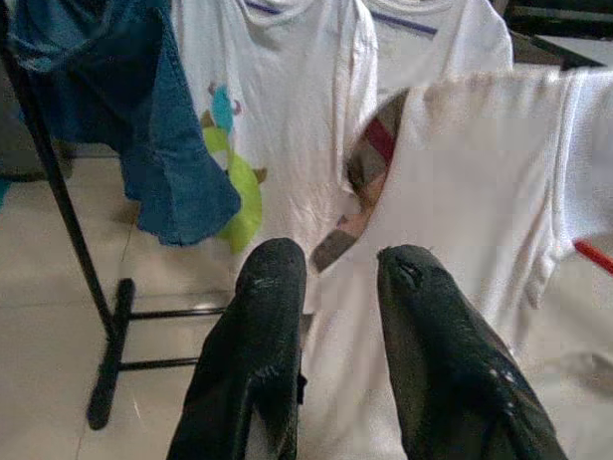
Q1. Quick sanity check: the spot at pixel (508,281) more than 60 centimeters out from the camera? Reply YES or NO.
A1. NO.

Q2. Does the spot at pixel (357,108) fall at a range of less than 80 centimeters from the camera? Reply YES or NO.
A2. YES.

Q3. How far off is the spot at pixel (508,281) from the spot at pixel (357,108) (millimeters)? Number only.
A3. 318

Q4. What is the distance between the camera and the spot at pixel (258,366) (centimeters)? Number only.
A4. 6.0

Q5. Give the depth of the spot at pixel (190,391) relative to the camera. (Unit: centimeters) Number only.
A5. 6.3

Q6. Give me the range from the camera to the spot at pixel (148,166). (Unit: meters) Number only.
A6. 0.532

